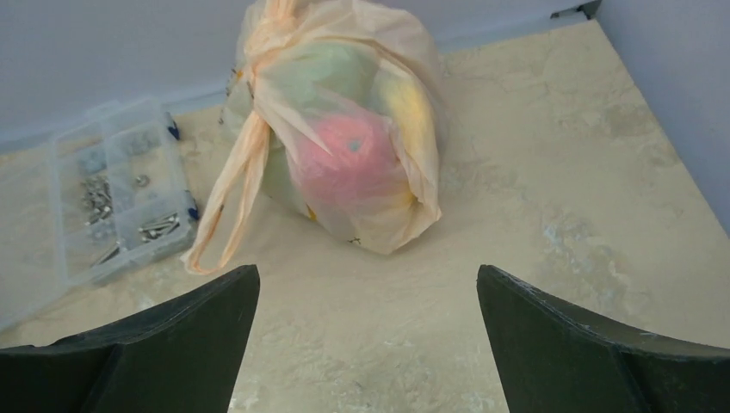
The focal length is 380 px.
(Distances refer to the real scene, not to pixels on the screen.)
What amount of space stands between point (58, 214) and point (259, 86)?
319mm

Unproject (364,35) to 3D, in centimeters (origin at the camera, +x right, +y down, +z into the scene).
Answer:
(-0.6, -14.6, 30.9)

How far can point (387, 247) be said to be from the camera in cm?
34.6

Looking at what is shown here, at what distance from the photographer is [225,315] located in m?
0.11

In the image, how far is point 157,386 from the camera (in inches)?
2.99

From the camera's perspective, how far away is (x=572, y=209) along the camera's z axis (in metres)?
0.37

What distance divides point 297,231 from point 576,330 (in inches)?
13.32

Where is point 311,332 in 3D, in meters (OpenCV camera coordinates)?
(-0.058, 0.115, 0.354)

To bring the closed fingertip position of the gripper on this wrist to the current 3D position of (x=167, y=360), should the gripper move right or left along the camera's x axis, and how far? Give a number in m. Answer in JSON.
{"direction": "left", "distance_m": 0.042}

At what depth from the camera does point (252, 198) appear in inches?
12.54

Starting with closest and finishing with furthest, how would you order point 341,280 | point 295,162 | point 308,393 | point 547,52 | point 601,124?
1. point 295,162
2. point 308,393
3. point 341,280
4. point 601,124
5. point 547,52

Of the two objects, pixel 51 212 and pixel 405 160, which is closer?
pixel 405 160

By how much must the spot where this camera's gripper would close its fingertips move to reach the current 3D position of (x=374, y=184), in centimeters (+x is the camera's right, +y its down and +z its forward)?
(0.3, -4.7, 14.4)

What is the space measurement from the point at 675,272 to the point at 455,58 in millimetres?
325

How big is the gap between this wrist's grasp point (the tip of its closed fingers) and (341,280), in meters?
0.23

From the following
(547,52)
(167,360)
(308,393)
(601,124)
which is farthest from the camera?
(547,52)

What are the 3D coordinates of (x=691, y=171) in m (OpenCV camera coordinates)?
(0.327, -0.041, 0.378)

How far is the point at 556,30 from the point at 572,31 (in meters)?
0.02

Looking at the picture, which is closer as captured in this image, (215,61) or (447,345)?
(447,345)

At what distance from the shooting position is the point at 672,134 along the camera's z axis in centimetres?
39.6

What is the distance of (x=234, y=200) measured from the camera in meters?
0.42

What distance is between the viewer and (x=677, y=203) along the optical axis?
1.188 ft

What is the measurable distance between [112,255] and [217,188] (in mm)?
187

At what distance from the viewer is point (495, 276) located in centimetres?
12.9

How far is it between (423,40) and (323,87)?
116 mm

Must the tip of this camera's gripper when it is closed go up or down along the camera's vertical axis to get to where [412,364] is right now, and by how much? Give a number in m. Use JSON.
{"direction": "down", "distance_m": 0.111}

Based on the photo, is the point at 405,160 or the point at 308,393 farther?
the point at 308,393
